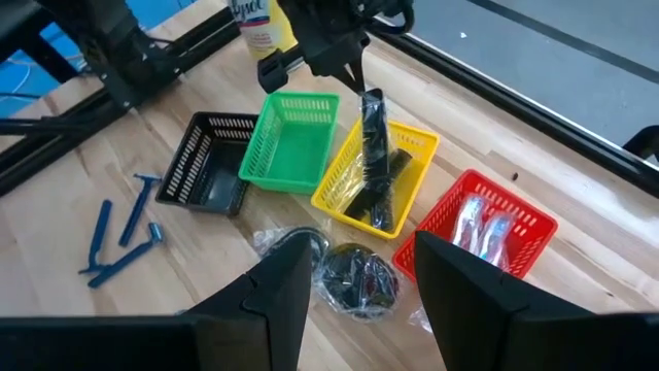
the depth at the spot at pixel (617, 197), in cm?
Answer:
Around 41.3 centimetres.
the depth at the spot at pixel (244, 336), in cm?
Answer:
Around 4.8 centimetres.
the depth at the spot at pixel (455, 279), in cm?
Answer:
Around 7.7 centimetres.
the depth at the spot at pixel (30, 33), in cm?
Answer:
Around 105.1 centimetres.
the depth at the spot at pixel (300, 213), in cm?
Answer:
Around 46.6 centimetres.
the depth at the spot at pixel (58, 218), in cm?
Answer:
Around 52.0 centimetres.
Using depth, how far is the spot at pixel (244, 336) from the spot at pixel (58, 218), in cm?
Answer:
Around 63.4 centimetres.
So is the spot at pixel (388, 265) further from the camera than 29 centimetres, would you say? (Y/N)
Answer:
Y.
